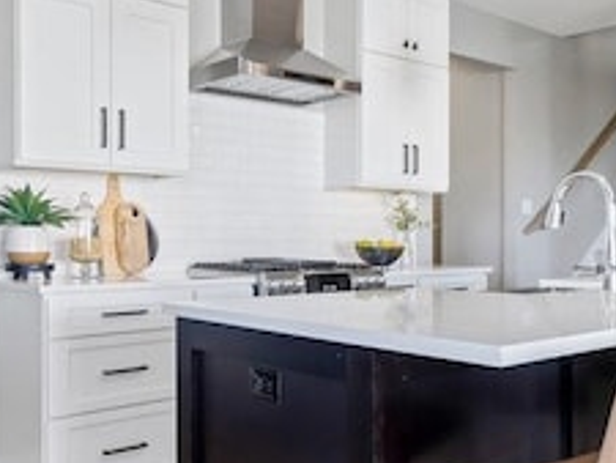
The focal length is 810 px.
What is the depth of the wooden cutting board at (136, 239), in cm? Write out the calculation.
Edges: (132, 203), (135, 276)
True size ~ 32.3 cm
Size in pixels = sqrt((135 - 132)**2 + (276 - 203)**2) = 73 px
Depth = focal length * true size / size in pixels = 810 * 32.3 / 73 = 358.4 cm
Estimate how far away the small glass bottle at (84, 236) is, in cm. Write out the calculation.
Edges: (81, 192), (88, 281)
True size ~ 38.6 cm
Size in pixels = sqrt((88 - 81)**2 + (281 - 192)**2) = 89 px
Depth = focal length * true size / size in pixels = 810 * 38.6 / 89 = 351.3 cm
